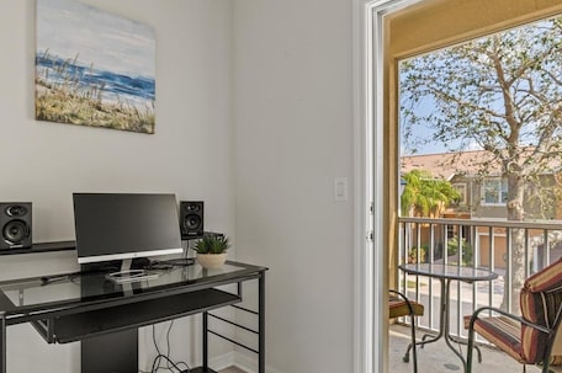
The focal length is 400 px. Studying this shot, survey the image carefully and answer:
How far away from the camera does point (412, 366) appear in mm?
2495

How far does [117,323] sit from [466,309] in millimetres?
2037

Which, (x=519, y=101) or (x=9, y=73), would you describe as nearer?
(x=9, y=73)

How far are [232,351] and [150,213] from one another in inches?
47.6

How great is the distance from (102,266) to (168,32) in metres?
1.40

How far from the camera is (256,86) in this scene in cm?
252

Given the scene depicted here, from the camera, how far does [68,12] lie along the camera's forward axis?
1.90 metres

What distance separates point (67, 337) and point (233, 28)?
7.11 ft

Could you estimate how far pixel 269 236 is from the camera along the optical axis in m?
2.44

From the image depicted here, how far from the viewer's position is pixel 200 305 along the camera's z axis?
1.73 metres

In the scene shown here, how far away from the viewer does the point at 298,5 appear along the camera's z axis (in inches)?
90.6

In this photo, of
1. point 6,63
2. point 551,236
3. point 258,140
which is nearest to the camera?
point 6,63

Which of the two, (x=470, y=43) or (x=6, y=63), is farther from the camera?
(x=470, y=43)

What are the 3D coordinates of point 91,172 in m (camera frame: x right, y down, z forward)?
(-0.99, -0.07, 1.98)

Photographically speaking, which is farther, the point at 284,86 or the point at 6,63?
the point at 284,86

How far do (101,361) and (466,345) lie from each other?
2070 millimetres

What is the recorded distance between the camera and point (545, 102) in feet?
6.78

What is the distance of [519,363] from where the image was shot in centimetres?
209

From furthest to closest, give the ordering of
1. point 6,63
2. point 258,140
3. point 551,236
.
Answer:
point 258,140 > point 551,236 > point 6,63

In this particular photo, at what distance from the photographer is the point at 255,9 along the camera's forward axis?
2.55m

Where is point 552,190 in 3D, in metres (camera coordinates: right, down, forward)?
(1.27, 0.02, 2.04)

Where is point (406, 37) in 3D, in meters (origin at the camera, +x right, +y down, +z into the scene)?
(0.70, -0.85, 2.42)

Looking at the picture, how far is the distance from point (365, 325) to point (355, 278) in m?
0.23
